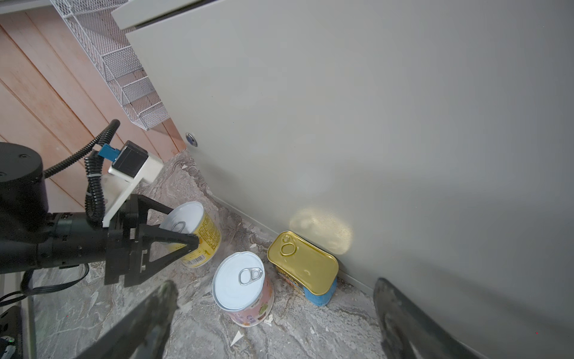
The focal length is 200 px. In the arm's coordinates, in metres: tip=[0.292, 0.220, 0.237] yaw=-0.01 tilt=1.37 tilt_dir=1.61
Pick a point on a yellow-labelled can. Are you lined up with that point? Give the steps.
Yellow-labelled can: pixel (206, 236)
Spot straight below the gripper: below the picture
Error right in the picture ~ -0.127 m
Error up in the picture ~ 0.140 m
Picture right, in the arm's axes = (cos(yaw), sin(yaw)) = (cos(-0.01), sin(-0.01)) = (1.000, -0.010)
Picture up, in the arm's axes = (-sin(yaw), cos(yaw)) = (0.010, 1.000)
Move = error right * picture right + error up * picture up = -0.127 * (1.000, -0.010) + 0.140 * (0.010, 1.000) = (-0.126, 0.141) m
Goal = tip + move = (0.292, 0.220) + (-0.126, 0.141) = (0.166, 0.361) m
Length of the move = sqrt((-0.126)**2 + 0.141**2) = 0.189 m
Lined up (within 0.02 m)? 0.189 >= 0.02, so no
